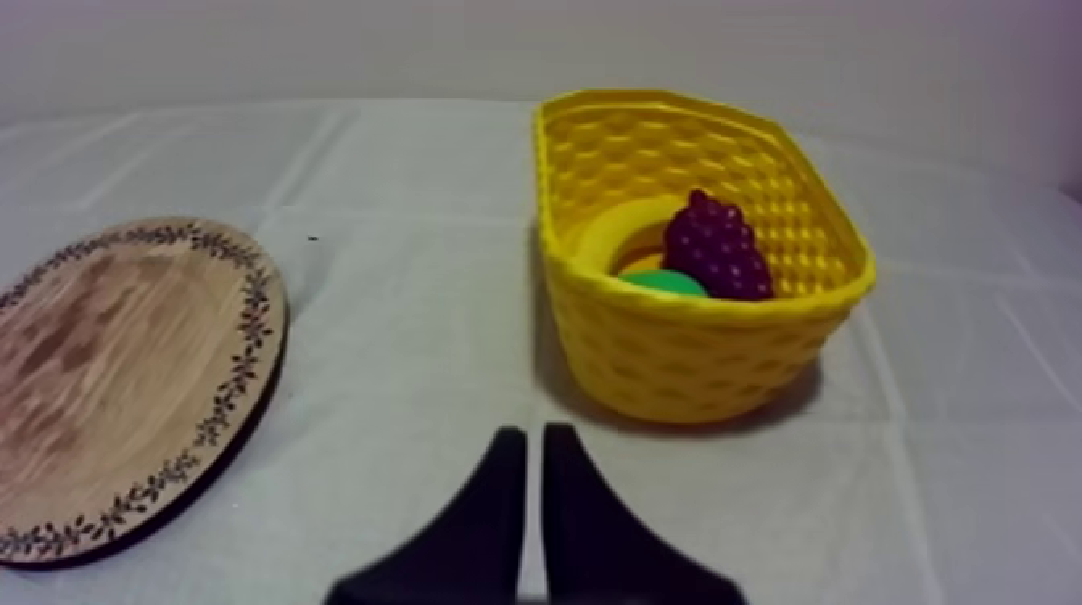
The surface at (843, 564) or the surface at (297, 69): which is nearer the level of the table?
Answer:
surface at (843, 564)
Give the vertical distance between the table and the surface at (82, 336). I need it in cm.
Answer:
0.0
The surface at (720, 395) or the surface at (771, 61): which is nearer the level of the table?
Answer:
surface at (720, 395)
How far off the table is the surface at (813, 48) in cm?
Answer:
9.7
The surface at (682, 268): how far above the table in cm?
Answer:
3.2
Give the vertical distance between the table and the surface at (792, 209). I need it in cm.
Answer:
6.5
